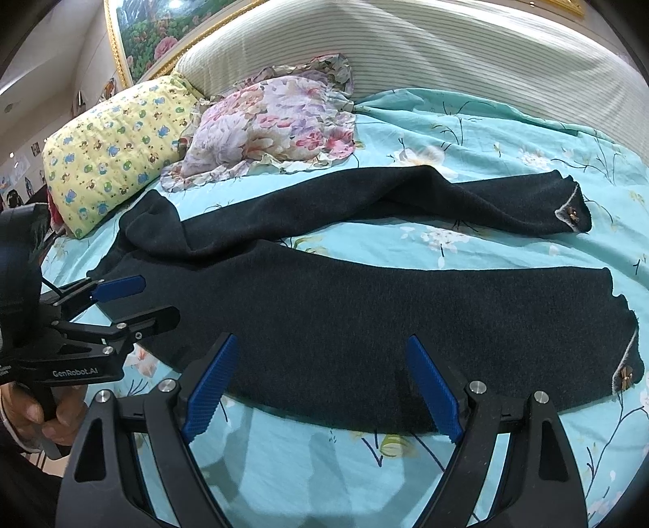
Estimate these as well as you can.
Give me the depth of the spot at 382,450.
A: 4.1 in
B: 6.5 in
=> A
The spot at 394,175 closer than 4 in to the lens?
A: No
B: Yes
=> A
distance camera the spot at 366,300
A: 7.0 in
B: 22.4 in
C: 15.2 in
D: 10.3 in
=> A
